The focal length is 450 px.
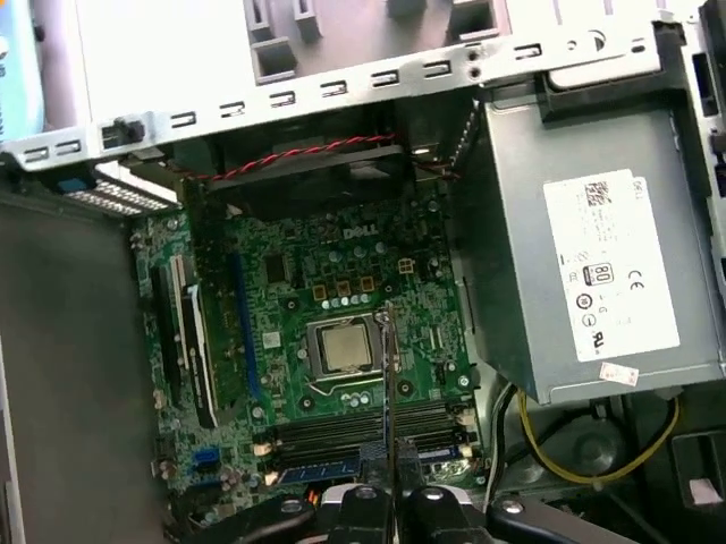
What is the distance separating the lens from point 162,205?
0.335 m

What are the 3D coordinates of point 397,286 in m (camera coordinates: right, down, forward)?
(0.028, 0.007, 0.338)

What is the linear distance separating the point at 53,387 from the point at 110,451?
0.065 m

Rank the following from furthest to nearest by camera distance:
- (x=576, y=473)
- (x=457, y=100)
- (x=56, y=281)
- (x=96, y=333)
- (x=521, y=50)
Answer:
(x=576, y=473)
(x=96, y=333)
(x=56, y=281)
(x=457, y=100)
(x=521, y=50)

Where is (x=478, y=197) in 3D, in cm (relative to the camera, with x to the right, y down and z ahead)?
(6.4, -4.3, 24.6)

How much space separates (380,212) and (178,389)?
0.206m

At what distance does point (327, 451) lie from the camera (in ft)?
1.089

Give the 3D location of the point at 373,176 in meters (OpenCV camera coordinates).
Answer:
(0.007, -0.056, 0.252)

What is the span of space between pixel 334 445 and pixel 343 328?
0.087 m

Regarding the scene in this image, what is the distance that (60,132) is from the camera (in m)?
0.195

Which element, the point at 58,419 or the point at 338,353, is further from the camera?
the point at 338,353

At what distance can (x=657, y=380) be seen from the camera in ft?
0.612

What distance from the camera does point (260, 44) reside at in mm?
325

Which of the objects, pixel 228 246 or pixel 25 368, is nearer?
pixel 25 368

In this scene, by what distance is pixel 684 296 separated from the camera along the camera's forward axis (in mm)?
187

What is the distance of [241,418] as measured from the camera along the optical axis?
0.342 metres

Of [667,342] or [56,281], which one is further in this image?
[56,281]

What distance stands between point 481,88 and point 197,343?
8.35 inches

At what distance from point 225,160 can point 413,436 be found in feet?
0.751

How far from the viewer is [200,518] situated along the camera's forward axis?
33.2 centimetres

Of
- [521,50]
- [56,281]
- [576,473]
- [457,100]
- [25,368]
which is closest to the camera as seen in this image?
[521,50]

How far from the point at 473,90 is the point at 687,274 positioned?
120 mm

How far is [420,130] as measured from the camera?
0.810 feet
